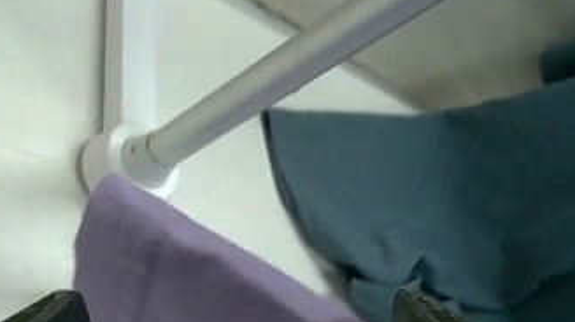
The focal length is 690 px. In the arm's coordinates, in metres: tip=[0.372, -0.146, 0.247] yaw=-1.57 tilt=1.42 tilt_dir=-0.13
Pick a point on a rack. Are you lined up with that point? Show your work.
Rack: at (397, 9)
Where the gripper would land if lowered straight down: (203, 317)
Gap right in the image ≈ 0.103 m
Gap up in the image ≈ 0.169 m
Image right, in the arm's axes = (cos(yaw), sin(yaw)) = (cos(-1.57), sin(-1.57)) = (0.001, -1.000)
Image up, in the arm's axes = (-sin(yaw), cos(yaw)) = (1.000, 0.001)
Move = gap right × image right + gap up × image up = 0.103 × (0.001, -1.000) + 0.169 × (1.000, 0.001) = (0.169, -0.103) m
Target = tip + move = (0.372, -0.146) + (0.169, -0.103) = (0.541, -0.249) m
Length of the move = √(0.169² + (-0.103)²) = 0.198 m
Lined up (within 0.02 m)? 0.198 ≥ 0.02, so no
